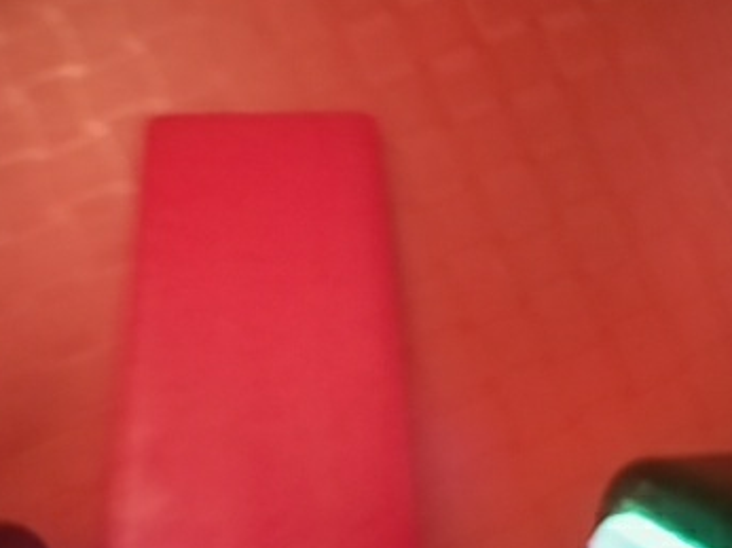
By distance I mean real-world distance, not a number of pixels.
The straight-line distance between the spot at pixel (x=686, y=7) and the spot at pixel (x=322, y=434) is 78mm.
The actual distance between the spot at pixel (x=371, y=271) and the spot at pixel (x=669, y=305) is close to 43mm.
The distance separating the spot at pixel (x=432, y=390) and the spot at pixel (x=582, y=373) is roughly 20mm.
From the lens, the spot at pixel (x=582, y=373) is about 92mm away.
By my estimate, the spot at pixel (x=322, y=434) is 73mm from the camera.
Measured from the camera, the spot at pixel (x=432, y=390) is 90mm away.
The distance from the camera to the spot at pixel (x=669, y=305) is 94mm.
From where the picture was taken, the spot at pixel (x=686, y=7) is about 99mm away.
